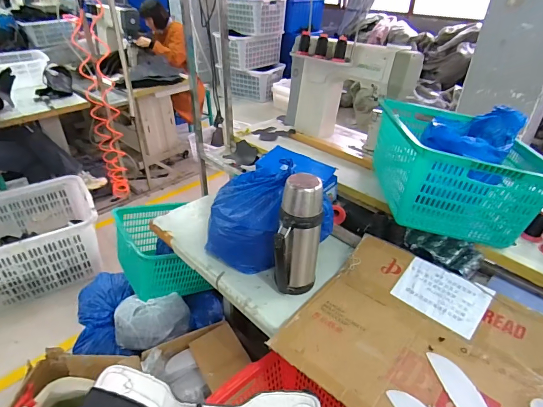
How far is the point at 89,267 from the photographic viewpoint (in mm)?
1939

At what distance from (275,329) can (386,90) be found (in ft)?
3.486

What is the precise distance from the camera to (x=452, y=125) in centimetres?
136.0

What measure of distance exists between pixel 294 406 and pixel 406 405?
0.400 meters

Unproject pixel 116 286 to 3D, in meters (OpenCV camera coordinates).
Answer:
(-0.680, 0.367, 1.553)

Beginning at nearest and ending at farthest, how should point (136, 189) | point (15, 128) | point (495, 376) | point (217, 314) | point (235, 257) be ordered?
1. point (495, 376)
2. point (235, 257)
3. point (217, 314)
4. point (15, 128)
5. point (136, 189)

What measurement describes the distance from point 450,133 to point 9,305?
7.150 ft

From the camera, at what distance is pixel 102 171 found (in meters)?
2.619

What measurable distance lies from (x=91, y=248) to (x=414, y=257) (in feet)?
5.460

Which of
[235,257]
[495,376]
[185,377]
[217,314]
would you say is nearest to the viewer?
[495,376]

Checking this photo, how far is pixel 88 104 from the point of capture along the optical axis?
240.0 cm

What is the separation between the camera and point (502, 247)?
40.88 inches

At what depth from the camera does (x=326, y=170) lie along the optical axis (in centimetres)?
128.0

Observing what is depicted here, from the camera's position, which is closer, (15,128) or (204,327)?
(204,327)

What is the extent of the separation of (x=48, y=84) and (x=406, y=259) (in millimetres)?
2522

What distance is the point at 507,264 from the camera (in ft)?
3.346

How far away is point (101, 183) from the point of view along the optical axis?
100.48 inches

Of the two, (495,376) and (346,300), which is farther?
(346,300)

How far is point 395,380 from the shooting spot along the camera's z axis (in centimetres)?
76.1

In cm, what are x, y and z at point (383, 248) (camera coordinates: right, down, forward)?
(33.6, 13.5, 106.3)

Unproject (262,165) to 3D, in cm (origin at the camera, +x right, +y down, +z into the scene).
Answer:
(-3.4, -14.9, 137.9)

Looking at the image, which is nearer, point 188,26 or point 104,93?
point 188,26

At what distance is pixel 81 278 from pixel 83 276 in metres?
0.016
